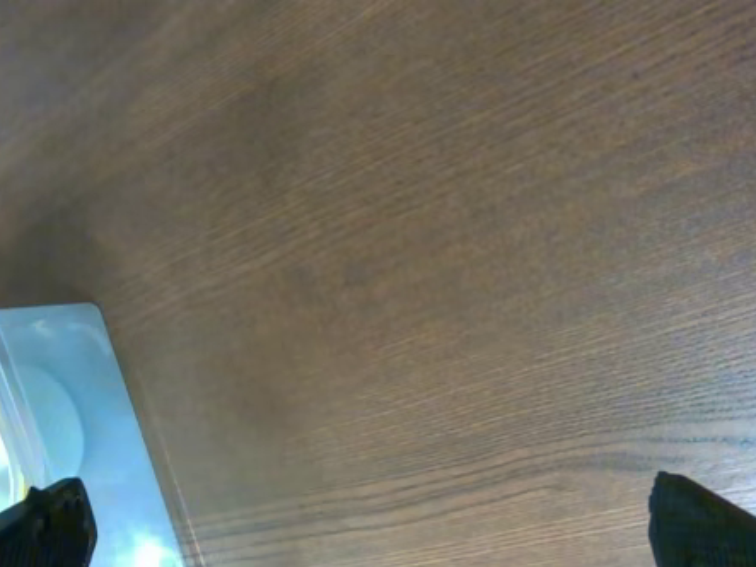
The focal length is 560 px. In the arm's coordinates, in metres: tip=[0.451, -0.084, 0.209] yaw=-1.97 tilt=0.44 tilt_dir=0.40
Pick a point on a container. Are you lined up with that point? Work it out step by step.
Container: at (24, 359)
Where the gripper would land: (488, 322)
Error right in the image ≈ -0.252 m
Error up in the image ≈ -0.025 m
Image right, in the arm's axes = (cos(yaw), sin(yaw)) = (cos(-1.97), sin(-1.97)) = (-0.389, -0.921)
Image up, in the arm's axes = (-sin(yaw), cos(yaw)) = (0.921, -0.389)
Move = error right × image right + error up × image up = -0.252 × (-0.389, -0.921) + (-0.025) × (0.921, -0.389) = (0.075, 0.242) m
Goal = tip + move = (0.451, -0.084) + (0.075, 0.242) = (0.526, 0.158) m
Length of the move = √(0.075² + 0.242²) = 0.253 m
Lined up (within 0.02 m)? 0.253 ≥ 0.02, so no
